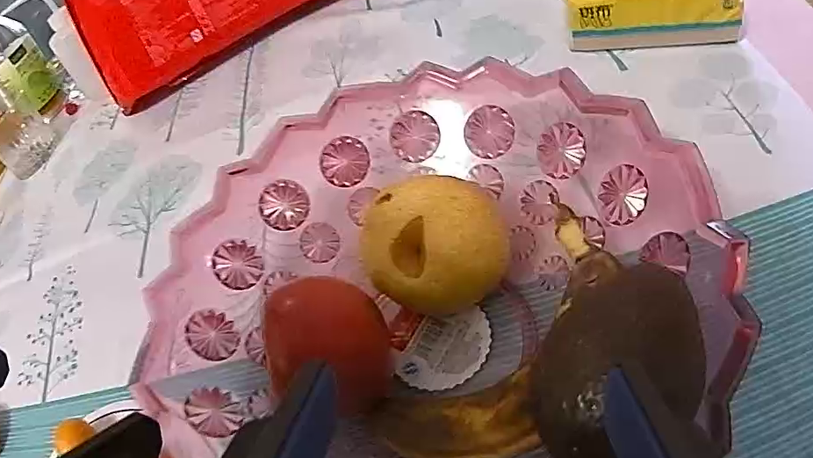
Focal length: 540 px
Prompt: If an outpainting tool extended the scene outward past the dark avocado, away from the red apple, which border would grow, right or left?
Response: right

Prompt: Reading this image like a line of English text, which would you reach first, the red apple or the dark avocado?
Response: the red apple

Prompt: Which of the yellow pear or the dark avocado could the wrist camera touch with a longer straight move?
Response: the yellow pear

